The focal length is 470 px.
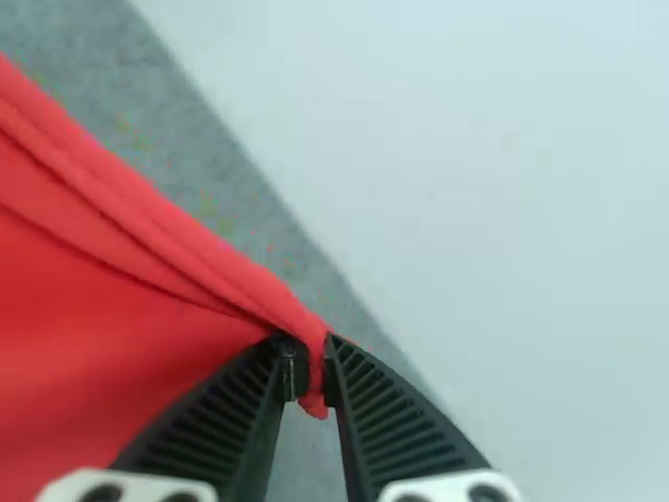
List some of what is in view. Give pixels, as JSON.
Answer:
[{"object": "red shirt", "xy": [116, 302]}]

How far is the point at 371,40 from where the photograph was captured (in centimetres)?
40.8

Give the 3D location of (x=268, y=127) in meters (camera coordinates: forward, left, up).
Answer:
(0.454, 0.074, 0.120)

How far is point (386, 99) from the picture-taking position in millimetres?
427

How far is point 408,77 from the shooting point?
0.411 meters

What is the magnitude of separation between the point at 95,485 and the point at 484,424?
1.910 feet

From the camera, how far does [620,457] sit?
538 millimetres

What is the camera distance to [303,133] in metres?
0.459

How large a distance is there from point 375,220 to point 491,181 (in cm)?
12.1

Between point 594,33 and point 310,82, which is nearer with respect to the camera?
point 594,33

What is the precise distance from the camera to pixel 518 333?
50.3cm

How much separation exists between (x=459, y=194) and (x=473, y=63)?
4.57 inches

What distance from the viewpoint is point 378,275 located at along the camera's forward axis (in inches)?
20.47

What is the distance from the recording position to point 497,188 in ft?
1.417

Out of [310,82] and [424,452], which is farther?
[310,82]

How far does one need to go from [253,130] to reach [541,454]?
1.655 feet

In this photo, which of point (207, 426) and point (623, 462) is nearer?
point (207, 426)

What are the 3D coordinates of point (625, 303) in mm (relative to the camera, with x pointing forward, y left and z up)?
(446, -265, -49)
